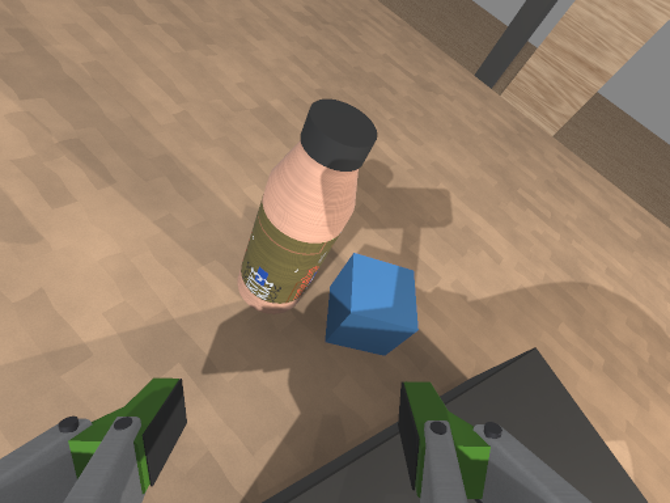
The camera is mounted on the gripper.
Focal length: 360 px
The estimated depth of the spot at pixel x=423, y=345 from the camera is two hundred sixty-five millimetres.
Along the camera's viewing axis, the block located at x=372, y=305 is two hundred fourteen millimetres out.
Judging by eye, the spot at pixel x=119, y=8 is three hundred sixty-seven millimetres from the camera.
